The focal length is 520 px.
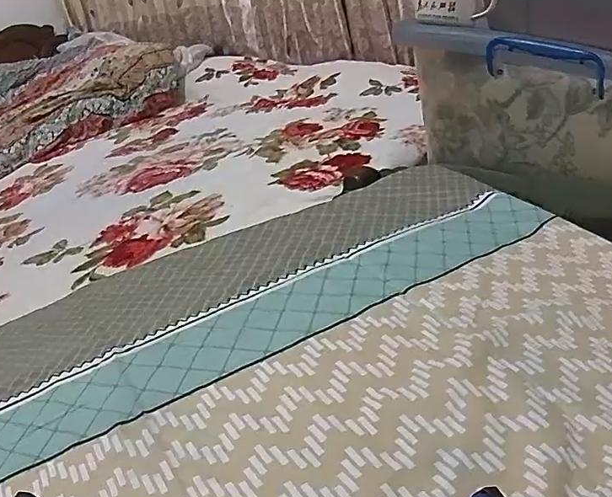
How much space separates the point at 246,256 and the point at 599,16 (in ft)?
1.81

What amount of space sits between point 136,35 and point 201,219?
1.56 m

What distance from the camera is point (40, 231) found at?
0.87m

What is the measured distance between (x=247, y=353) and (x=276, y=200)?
16.77 inches

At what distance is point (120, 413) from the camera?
0.33 m

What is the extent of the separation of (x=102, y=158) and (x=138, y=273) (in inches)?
30.49

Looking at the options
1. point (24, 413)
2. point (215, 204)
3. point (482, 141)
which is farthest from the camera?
point (215, 204)

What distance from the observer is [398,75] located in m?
1.31

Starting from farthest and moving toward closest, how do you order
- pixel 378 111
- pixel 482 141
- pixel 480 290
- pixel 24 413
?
1. pixel 378 111
2. pixel 482 141
3. pixel 480 290
4. pixel 24 413

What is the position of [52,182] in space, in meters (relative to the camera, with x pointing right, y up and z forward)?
(-0.590, 0.180, 1.123)

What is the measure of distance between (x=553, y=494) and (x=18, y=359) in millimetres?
436

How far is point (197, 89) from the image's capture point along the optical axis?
154.9 cm

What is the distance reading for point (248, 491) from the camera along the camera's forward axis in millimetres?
263

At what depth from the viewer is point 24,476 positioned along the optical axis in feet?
0.92

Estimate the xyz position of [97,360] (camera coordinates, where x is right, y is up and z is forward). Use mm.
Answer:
(-170, -87, 390)

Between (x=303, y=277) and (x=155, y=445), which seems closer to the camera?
(x=155, y=445)

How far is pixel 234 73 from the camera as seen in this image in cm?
157.3

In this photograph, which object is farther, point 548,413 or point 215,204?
point 215,204

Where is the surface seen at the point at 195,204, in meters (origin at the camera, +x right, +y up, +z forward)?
(-0.175, 0.074, 0.823)

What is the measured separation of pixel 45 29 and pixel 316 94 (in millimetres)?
1635

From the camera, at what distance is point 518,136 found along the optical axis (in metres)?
0.64

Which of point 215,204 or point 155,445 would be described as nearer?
point 155,445

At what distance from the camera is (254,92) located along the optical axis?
144.0 cm
